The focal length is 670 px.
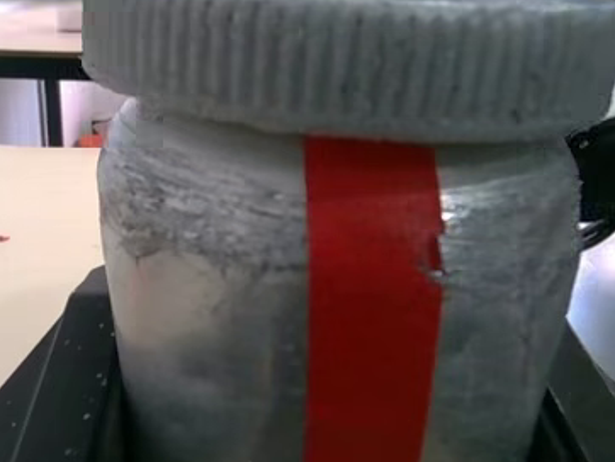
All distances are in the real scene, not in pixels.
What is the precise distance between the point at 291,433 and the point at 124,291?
20mm

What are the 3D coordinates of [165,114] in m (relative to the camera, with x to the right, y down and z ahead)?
(-0.013, -0.011, 0.059)

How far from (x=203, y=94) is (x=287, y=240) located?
0.046 feet

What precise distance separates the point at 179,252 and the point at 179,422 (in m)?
0.016

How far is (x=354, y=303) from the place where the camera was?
0.182ft

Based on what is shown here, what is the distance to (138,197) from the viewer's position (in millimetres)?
58

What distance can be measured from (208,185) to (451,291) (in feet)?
0.073

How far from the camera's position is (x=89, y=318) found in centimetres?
7.0

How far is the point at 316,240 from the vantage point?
0.055 metres

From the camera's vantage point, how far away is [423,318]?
0.057 m

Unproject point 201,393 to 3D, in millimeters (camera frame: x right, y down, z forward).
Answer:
(-9, 14, 58)

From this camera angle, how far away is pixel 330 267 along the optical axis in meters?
0.055

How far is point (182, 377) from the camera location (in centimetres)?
5.9

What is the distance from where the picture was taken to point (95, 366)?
0.211ft

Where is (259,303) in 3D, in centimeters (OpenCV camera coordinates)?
(-0.4, 0.6, 5.6)

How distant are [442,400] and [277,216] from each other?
0.070 ft

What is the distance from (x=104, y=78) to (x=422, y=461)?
0.045m

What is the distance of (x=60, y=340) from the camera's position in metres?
0.067
